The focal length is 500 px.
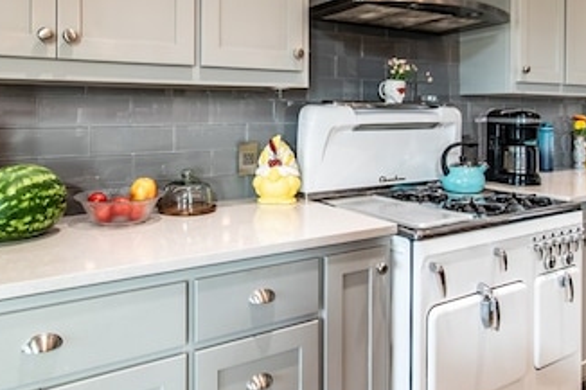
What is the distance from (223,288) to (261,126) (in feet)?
2.89

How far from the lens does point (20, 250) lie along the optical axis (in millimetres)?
1253

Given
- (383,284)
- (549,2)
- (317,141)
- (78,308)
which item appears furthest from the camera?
(549,2)

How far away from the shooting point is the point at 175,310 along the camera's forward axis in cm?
123

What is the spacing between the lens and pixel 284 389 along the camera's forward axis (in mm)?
1425

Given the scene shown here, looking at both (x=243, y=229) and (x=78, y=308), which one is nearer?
(x=78, y=308)

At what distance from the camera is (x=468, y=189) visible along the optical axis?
2.10 m

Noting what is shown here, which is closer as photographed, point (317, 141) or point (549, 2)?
point (317, 141)

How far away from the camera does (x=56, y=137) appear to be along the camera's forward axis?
1.60 m

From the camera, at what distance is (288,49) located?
1.71 m

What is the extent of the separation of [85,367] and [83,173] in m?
0.72

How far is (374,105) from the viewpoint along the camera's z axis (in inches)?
81.2

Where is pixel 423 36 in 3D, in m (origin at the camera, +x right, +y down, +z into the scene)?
(0.66, -0.80, 2.44)

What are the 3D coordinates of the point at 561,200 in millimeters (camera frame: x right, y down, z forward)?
(1086, 12, 2045)

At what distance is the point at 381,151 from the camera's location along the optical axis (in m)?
2.12

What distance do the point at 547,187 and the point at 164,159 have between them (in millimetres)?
1778

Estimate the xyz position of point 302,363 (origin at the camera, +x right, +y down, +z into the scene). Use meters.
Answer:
(0.03, 0.45, 1.44)

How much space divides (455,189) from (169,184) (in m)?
1.17

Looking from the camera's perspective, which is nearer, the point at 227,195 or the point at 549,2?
the point at 227,195

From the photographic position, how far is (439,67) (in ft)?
8.27

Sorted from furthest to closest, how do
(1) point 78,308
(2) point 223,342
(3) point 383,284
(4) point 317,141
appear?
(4) point 317,141 > (3) point 383,284 > (2) point 223,342 > (1) point 78,308

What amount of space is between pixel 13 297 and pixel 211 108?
1.03 meters

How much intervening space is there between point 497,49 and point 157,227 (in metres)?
1.86
